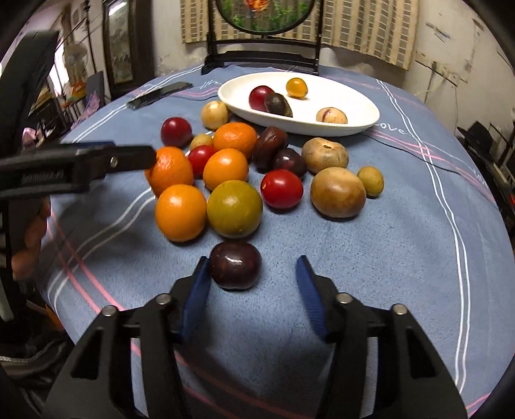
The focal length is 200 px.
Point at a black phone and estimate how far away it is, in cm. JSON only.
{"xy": [159, 93], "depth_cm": 36.0}
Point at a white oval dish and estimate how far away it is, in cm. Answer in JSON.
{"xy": [354, 106], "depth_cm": 27.7}
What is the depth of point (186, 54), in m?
1.084
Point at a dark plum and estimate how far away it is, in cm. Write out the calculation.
Position in the image: (235, 265)
Opposite edges: (209, 265), (260, 266)
Size in pixels = sqrt((260 - 209)^2 + (266 - 265)^2) = 51 px
Actual size ≈ 2.9 cm
Depth = focal length * actual size / size in pixels = 200 * 2.9 / 51 = 11.4 cm
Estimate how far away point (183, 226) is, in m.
0.121
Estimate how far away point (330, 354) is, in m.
0.084
